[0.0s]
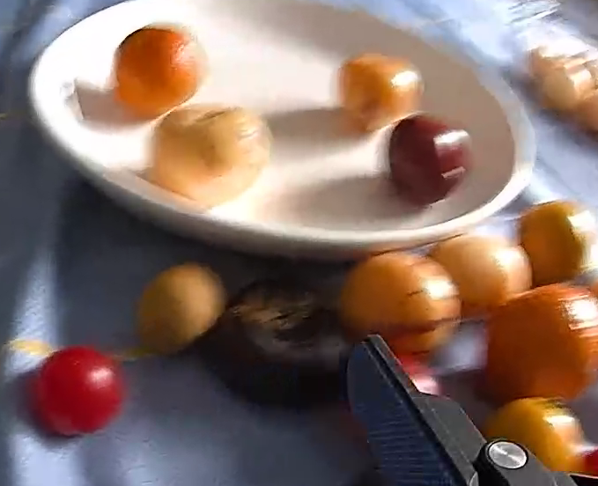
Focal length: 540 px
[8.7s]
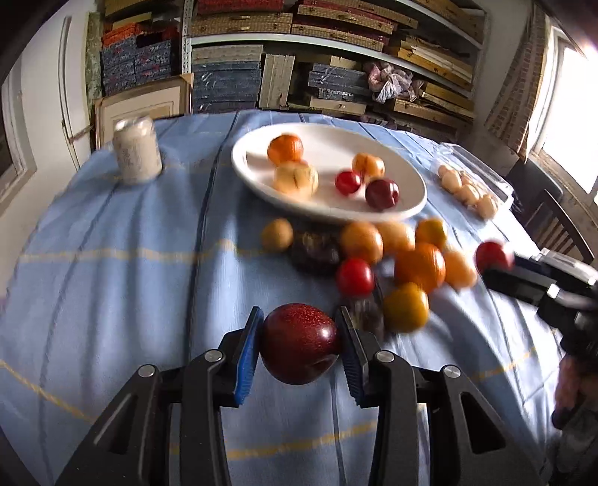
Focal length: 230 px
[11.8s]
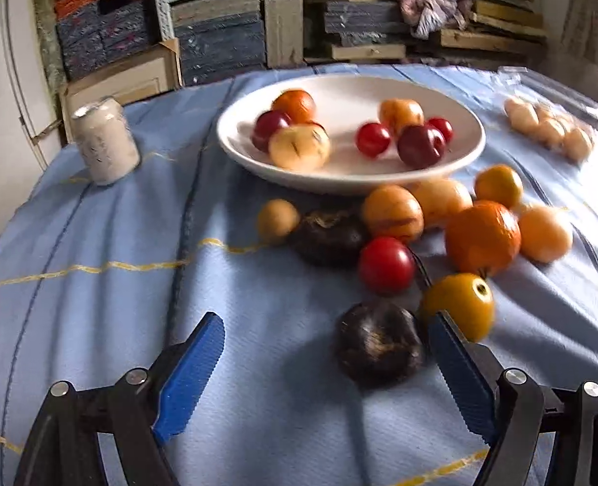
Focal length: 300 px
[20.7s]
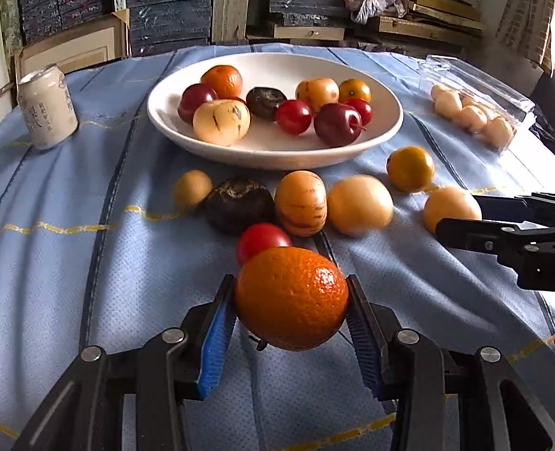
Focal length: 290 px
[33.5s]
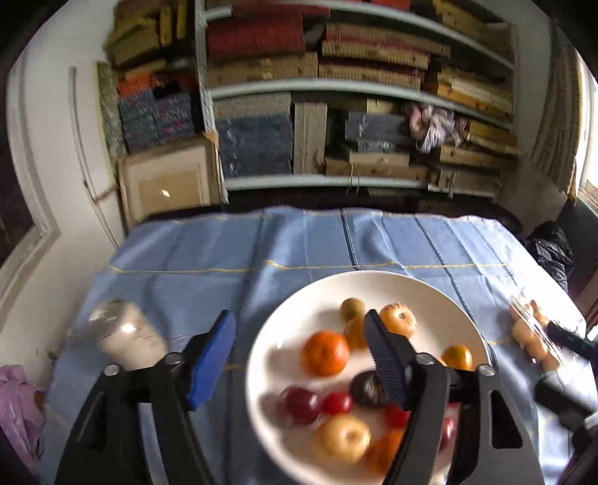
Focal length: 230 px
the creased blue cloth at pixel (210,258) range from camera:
14.4 inches
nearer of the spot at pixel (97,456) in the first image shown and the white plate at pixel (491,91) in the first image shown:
The spot at pixel (97,456) in the first image shown
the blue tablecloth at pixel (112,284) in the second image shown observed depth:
6.2 inches
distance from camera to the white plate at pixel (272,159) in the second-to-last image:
7.2 inches
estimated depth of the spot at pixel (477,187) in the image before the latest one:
9.0 inches
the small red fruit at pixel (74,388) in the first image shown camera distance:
5.4 inches
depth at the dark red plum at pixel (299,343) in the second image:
3.6 inches
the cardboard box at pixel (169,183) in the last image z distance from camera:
41.0 inches
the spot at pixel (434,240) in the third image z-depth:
7.3 inches
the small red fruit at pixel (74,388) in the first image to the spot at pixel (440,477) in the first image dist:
4.1 inches
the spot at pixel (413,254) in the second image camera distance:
6.8 inches
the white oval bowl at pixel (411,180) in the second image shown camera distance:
11.3 inches
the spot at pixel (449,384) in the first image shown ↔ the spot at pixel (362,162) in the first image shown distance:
4.9 inches
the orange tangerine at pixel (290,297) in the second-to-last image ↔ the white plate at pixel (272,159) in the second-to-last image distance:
4.3 inches
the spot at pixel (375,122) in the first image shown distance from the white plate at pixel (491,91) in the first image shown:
3.3 inches
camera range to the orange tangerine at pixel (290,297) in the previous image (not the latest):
3.8 inches
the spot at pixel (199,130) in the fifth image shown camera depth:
41.0 inches
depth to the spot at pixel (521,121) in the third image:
11.3 inches
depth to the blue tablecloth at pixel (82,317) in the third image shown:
6.7 inches
